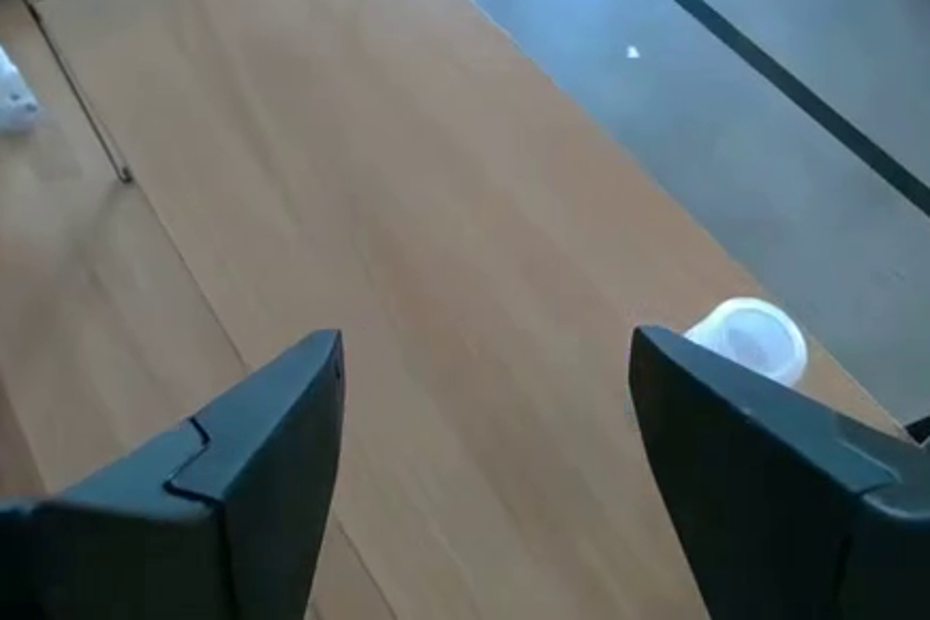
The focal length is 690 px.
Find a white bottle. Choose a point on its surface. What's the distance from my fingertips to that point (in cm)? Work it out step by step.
Where the fingertips would meet: at (500, 353), depth ~ 10.9 cm
White bottle: at (745, 343), depth ~ 22.0 cm
Forward = object depth - fingertip depth = 22.0 - 10.9 = 11.1 cm
Right of the fingertips ~ 8.9 cm
Down from the fingertips ~ 1.6 cm
Straight-line distance = sqrt(forward**2 + right**2 + down**2) = sqrt(11.1**2 + 8.9**2 + 1.6**2) = 14.3 cm
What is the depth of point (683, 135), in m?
1.640
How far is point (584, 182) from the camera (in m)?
0.315
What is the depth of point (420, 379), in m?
0.262
